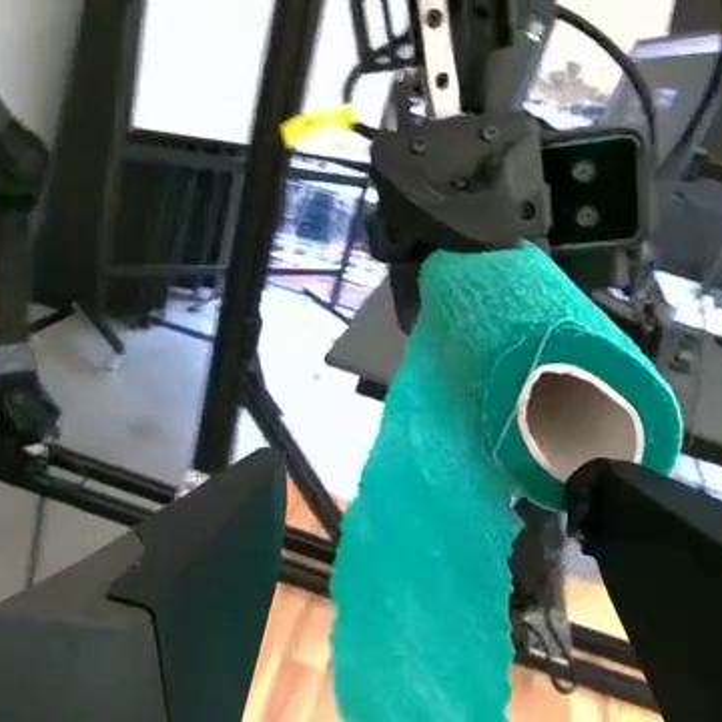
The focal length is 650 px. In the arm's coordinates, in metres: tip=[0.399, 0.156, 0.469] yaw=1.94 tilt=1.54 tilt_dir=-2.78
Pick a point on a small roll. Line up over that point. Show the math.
Small roll: at (528, 341)
Going straight down, the gripper lands at: (395, 602)
Offset right in the image ≈ 0.010 m
Offset up in the image ≈ 0.013 m
Image right, in the arm's axes = (cos(yaw), sin(yaw)) = (cos(1.94), sin(1.94)) = (-0.361, 0.933)
Image up, in the arm's axes = (-sin(yaw), cos(yaw)) = (-0.933, -0.361)
Move = offset right · image right + offset up · image up = 0.010 · (-0.361, 0.933) + 0.013 · (-0.933, -0.361) = (-0.016, 0.005) m
Target = tip + move = (0.399, 0.156) + (-0.016, 0.005) = (0.383, 0.161) m
Length of the move = √((-0.016)² + 0.005²) = 0.017 m
Already lined up (within 0.02 m)? 0.017 < 0.02, so yes
